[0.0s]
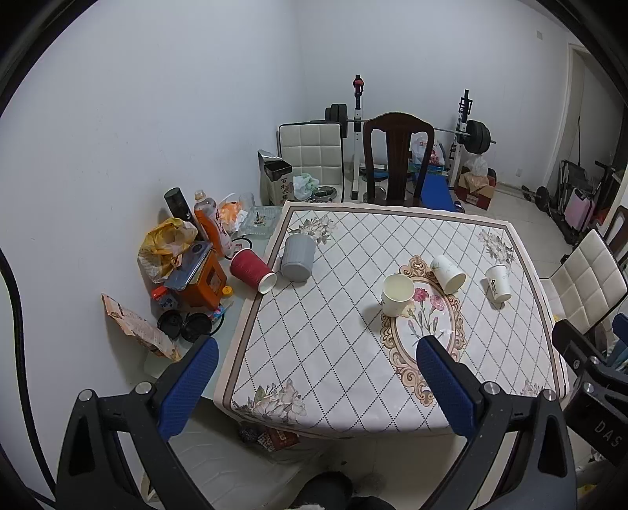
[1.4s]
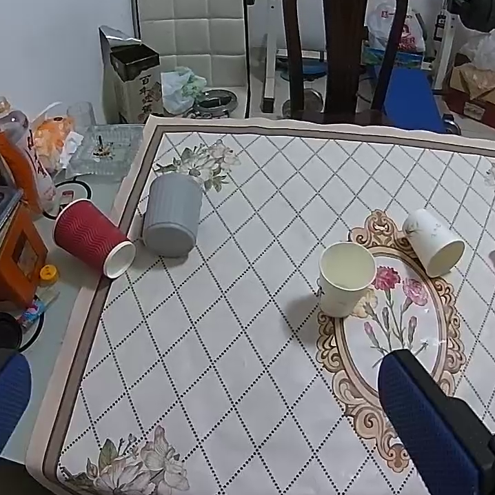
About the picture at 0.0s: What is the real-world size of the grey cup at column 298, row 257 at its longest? 5 in
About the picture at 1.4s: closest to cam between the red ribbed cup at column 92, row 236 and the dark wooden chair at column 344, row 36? the red ribbed cup
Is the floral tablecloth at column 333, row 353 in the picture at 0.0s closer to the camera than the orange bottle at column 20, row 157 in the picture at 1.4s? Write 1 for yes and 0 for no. 1
